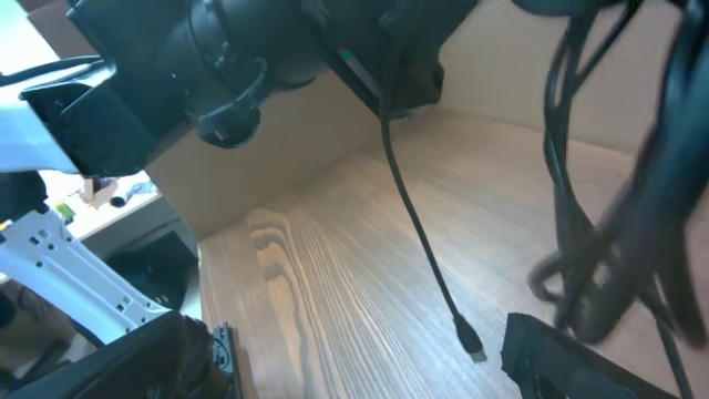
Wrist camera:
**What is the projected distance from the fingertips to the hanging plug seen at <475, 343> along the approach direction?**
Something like 10.3 in.

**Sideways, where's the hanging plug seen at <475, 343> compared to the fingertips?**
It's 6.1 in to the right.

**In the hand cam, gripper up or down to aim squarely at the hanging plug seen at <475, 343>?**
Head down to aim at the hanging plug seen at <475, 343>.

